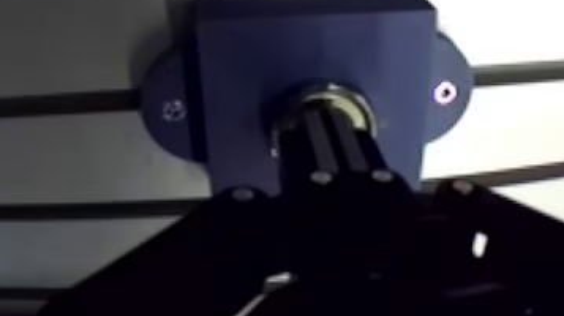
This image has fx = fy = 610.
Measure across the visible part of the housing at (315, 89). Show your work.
Physical size ≈ 11.8 cm
Endpoints: (139, 97), (472, 82)
Size in pixels = sqrt((472 - 139)^2 + (97 - 82)^2) = 333 px
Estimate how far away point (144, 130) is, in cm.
22.3
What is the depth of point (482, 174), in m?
0.236
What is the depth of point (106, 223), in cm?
24.3
